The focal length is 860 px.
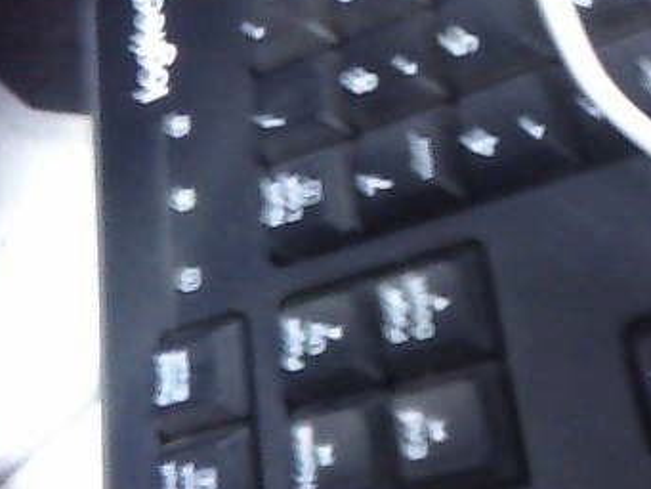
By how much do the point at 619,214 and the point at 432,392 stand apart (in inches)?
1.53

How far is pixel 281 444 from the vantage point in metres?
0.143

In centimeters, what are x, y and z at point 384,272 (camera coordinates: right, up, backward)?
(1.0, -0.5, -14.2)

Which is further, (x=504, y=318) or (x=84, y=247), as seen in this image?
(x=84, y=247)

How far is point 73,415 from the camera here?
8.50 inches

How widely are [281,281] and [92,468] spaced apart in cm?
8.4

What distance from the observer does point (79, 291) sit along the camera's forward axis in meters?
0.227

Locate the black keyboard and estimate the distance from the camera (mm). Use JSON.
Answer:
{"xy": [564, 298], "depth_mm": 126}

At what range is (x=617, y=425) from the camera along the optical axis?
11.7cm

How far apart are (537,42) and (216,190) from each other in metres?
0.066

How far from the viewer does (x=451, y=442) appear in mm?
127

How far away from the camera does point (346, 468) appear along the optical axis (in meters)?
0.136

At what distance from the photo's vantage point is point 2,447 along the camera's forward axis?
0.226 metres

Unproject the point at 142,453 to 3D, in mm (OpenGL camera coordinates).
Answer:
(-32, -37, -159)

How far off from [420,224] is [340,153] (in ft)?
0.067

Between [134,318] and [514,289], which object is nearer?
[514,289]

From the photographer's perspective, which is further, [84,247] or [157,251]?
[84,247]

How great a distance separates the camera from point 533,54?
5.40 inches
